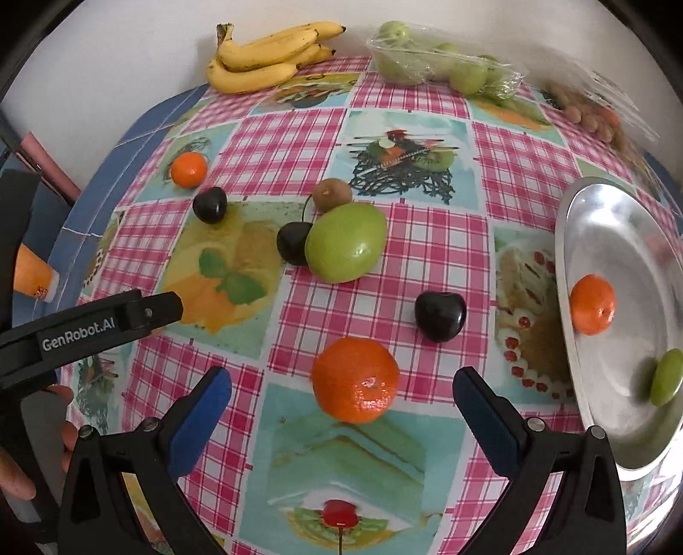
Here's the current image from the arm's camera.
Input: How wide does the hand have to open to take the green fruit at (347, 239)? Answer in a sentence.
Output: Side to side, the width of the green fruit at (347, 239) is about 4.7 centimeters.
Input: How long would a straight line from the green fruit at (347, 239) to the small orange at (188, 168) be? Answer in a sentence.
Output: Going straight from the green fruit at (347, 239) to the small orange at (188, 168) covers 18.4 centimeters.
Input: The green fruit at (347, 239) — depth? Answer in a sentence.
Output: The distance from the camera to the green fruit at (347, 239) is 13.2 centimeters.
